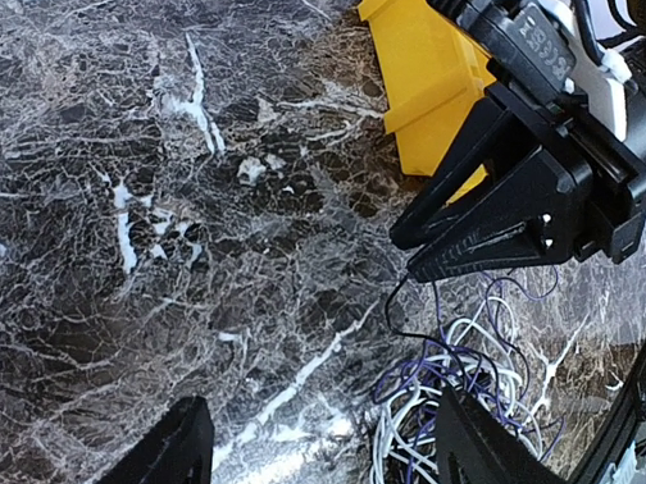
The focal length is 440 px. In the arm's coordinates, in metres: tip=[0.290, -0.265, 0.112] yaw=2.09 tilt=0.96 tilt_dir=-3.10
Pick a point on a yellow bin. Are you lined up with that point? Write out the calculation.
Yellow bin: at (435, 74)
Spot straight below the gripper: (196, 387)
Gap right in the picture ~ 0.111 m
Gap up in the picture ~ 0.168 m
Picture right, in the arm's axes = (cos(yaw), sin(yaw)) = (cos(2.09), sin(2.09)) = (-0.496, 0.868)
Picture up, in the arm's axes = (-sin(yaw), cos(yaw)) = (-0.868, -0.496)
Move = gap right * picture right + gap up * picture up = 0.111 * (-0.496, 0.868) + 0.168 * (-0.868, -0.496) = (-0.201, 0.013) m
Goal = tip + move = (0.290, -0.265) + (-0.201, 0.013) = (0.089, -0.252) m
Length of the move = sqrt((-0.201)**2 + 0.013**2) = 0.201 m
Lined up (within 0.02 m)? 0.201 >= 0.02, so no
